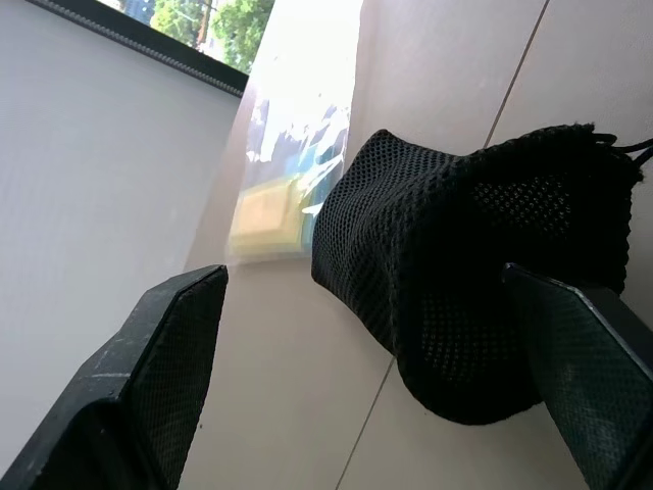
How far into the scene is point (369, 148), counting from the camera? 0.202 m
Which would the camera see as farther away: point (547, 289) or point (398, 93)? point (398, 93)
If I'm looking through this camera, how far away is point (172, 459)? 0.067 m
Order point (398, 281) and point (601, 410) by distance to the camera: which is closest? point (601, 410)
